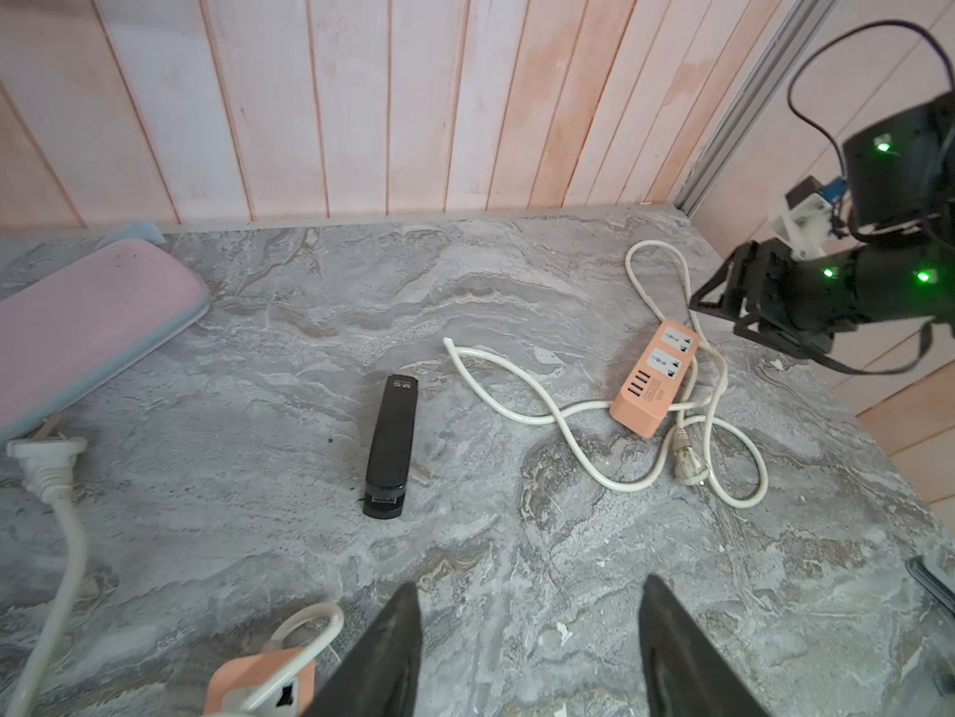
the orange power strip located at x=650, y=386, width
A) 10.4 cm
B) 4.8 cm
B
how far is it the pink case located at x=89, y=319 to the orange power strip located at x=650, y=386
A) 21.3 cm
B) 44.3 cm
B
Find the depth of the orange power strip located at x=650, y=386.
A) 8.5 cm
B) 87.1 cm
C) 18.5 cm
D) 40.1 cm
D
